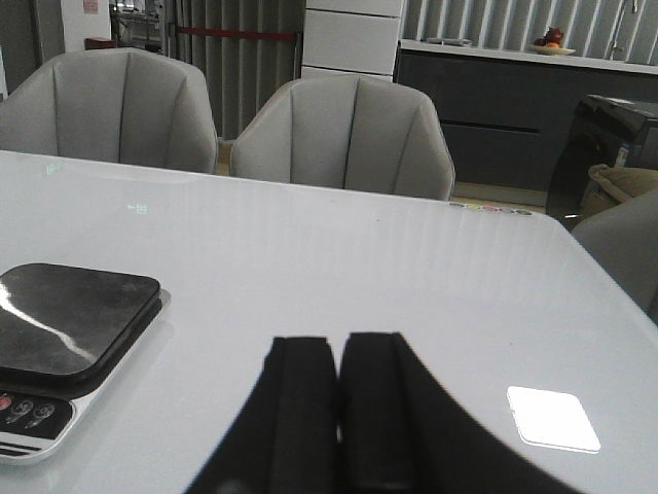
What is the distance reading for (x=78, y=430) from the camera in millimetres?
339

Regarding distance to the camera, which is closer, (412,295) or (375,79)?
(412,295)

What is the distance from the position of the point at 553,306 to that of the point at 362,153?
2.204 feet

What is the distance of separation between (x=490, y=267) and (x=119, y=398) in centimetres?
46.4

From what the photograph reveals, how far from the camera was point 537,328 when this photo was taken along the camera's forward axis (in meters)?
0.522

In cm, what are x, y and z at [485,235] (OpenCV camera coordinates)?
(23.7, 0.0, 75.2)

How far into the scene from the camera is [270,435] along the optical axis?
80 millimetres

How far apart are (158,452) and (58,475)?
5.8cm

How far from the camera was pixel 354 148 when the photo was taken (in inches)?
46.16

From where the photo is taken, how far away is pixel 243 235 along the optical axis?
0.670m

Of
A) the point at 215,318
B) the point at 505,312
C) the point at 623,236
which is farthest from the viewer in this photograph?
the point at 623,236

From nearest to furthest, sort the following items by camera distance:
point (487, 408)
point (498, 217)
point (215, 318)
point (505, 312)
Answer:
point (487, 408)
point (215, 318)
point (505, 312)
point (498, 217)

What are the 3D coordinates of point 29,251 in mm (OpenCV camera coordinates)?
(-334, 19, 575)

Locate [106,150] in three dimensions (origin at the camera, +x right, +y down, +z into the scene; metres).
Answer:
(-0.516, -0.198, 1.199)

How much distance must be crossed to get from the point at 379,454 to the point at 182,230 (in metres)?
0.621

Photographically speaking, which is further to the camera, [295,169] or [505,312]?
[295,169]

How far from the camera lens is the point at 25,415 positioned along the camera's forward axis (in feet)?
1.041

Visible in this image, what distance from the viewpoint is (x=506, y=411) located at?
40.4 cm

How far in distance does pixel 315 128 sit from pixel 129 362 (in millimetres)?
843

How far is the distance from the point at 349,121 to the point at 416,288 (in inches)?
26.84

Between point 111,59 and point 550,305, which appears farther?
point 111,59

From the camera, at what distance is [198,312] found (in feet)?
1.604

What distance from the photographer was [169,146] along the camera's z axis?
1.156 m
